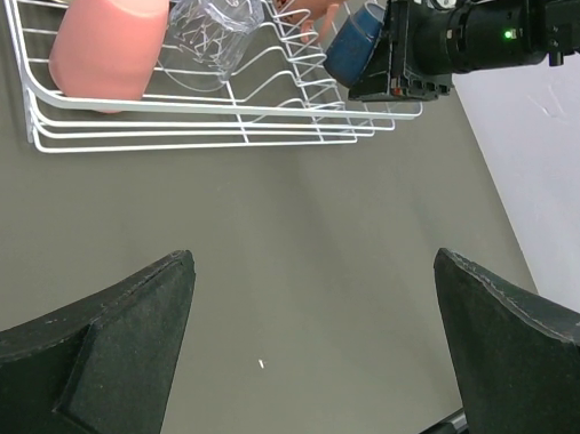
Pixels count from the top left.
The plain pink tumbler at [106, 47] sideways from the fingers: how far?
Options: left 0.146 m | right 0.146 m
left 0.146 m
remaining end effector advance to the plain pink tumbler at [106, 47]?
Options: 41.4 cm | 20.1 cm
20.1 cm
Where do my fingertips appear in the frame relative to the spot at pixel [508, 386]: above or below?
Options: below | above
above
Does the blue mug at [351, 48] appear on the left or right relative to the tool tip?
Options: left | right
right
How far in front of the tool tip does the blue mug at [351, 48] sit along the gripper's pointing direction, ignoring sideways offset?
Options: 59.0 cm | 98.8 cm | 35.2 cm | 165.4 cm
35.2 cm
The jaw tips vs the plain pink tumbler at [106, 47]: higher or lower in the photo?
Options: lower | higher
lower
